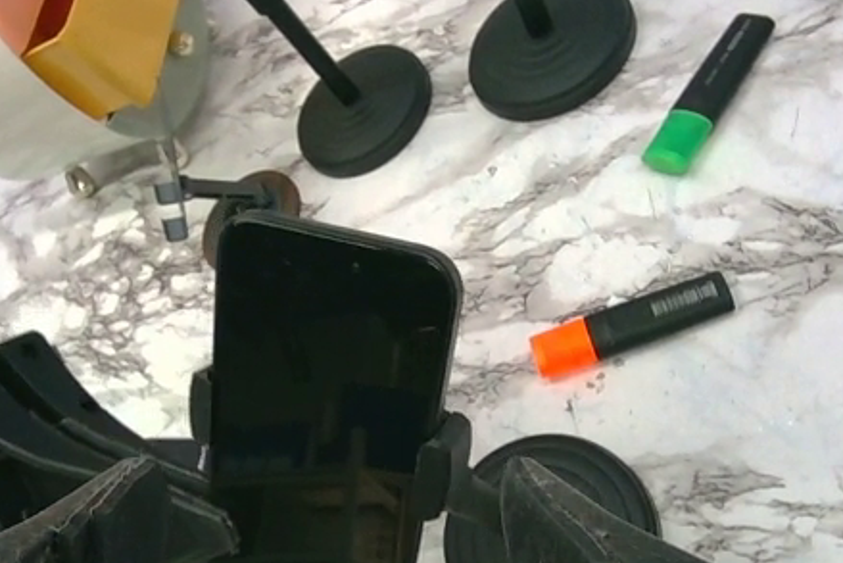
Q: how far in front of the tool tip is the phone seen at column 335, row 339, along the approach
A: 6.1 centimeters ahead.
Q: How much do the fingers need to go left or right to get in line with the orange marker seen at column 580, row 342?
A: Looks like 12.7 centimeters right.
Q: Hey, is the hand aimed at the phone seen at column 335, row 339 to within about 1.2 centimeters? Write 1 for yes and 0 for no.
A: 0
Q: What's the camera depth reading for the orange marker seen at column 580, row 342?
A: The depth is 40.9 centimeters.
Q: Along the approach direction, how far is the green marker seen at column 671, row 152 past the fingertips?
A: Roughly 28.9 centimeters ahead of the tips.
